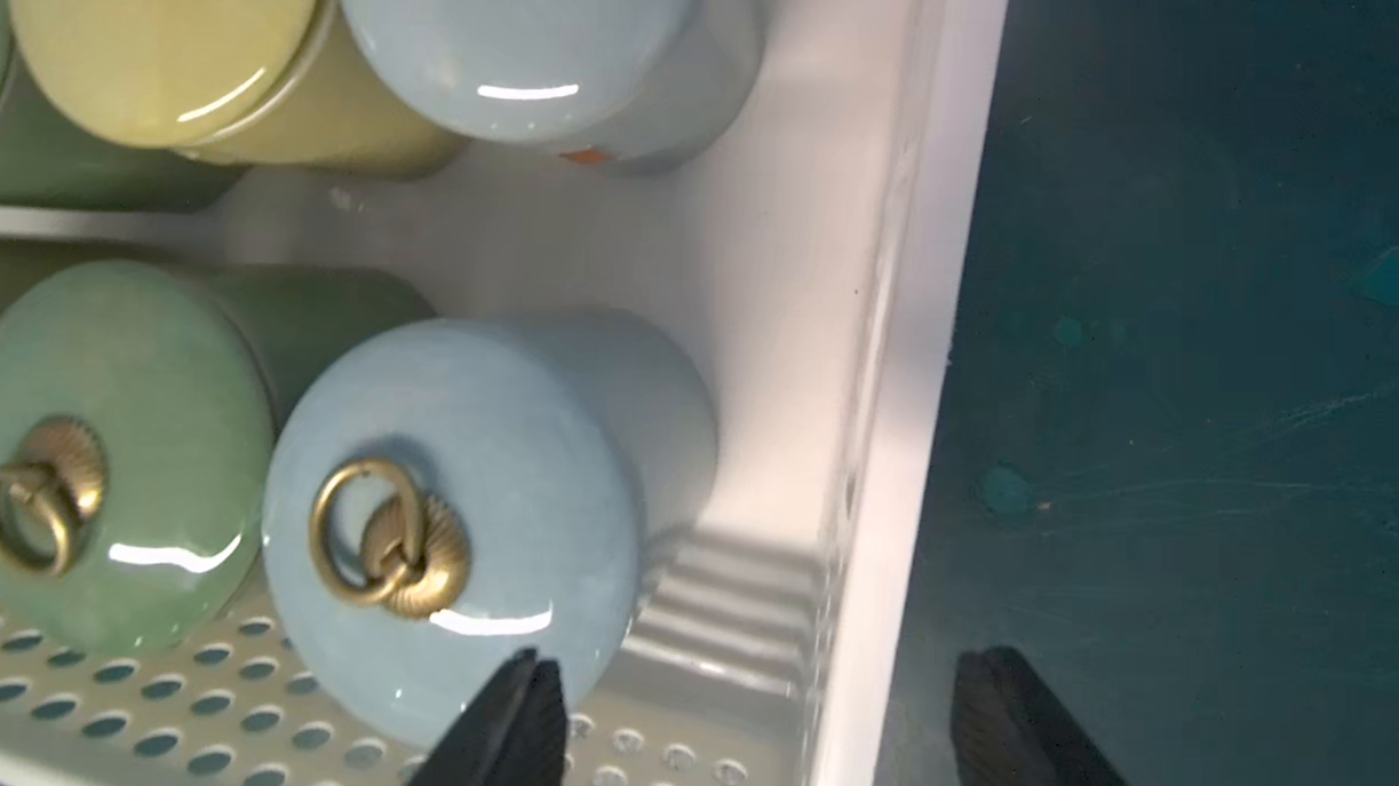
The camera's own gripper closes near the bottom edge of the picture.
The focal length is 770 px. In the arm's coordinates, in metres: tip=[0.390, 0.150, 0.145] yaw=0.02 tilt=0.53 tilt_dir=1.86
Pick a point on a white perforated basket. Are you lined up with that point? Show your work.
White perforated basket: at (938, 121)
Spot straight below the gripper: (815, 487)
Error right in the image: about 0.029 m
Error up in the image: about 0.082 m
Image right, in the arm's axes = (cos(yaw), sin(yaw)) = (cos(0.02), sin(0.02)) = (1.000, 0.020)
Image up, in the arm's axes = (-sin(yaw), cos(yaw)) = (-0.020, 1.000)
Move = error right * image right + error up * image up = 0.029 * (1.000, 0.020) + 0.082 * (-0.020, 1.000) = (0.027, 0.083) m
Goal = tip + move = (0.390, 0.150) + (0.027, 0.083) = (0.417, 0.233) m
Distance to move = sqrt(0.027^2 + 0.083^2) = 0.087 m
Lined up (within 0.02 m)? 0.087 >= 0.02, so no
